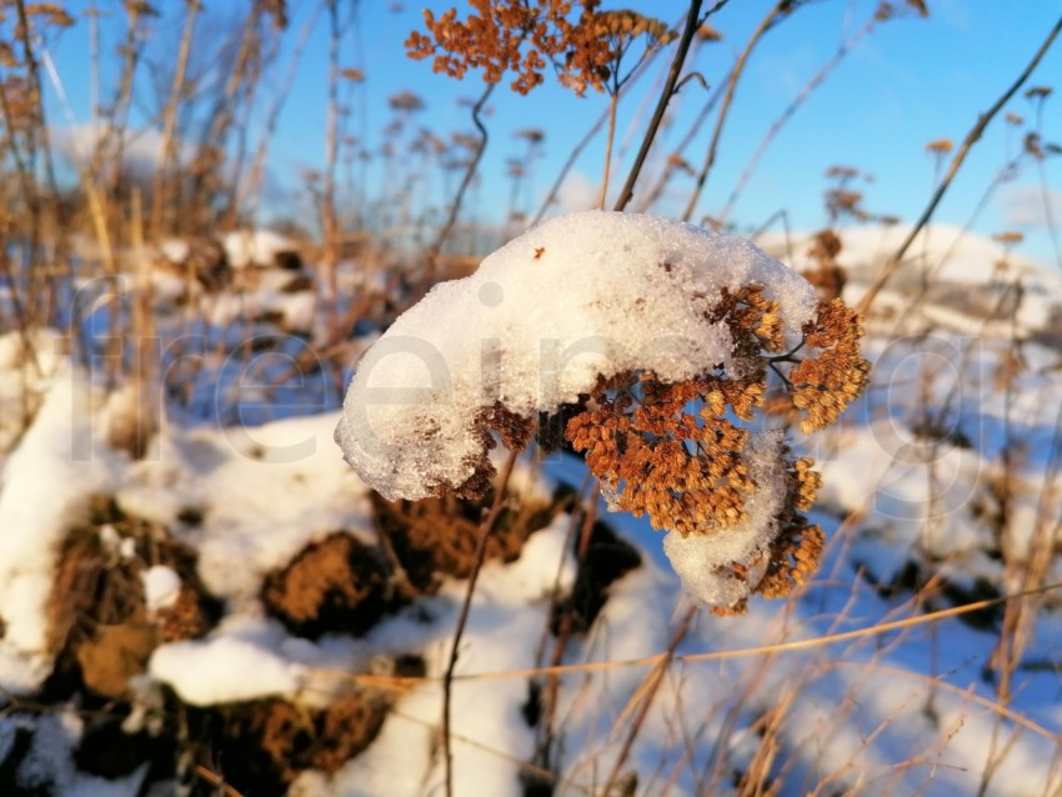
Operator: Teleop here, how wide is the rusty orange flower cluster at (711,439) so I can set the jaws in inches?
Robot: 2.3 inches
Operator: How far is it from the snow cap on plant at (621,387) over to the rusty orange flower cluster at (711,439) in inches?
Robot: 0.8 inches
Operator: I need the length of the clump of snow at (546,335). Answer in inches.
Robot: 3.5 inches
Operator: How long is the snow cap on plant, as best you can tell in inches?
Robot: 3.6 inches
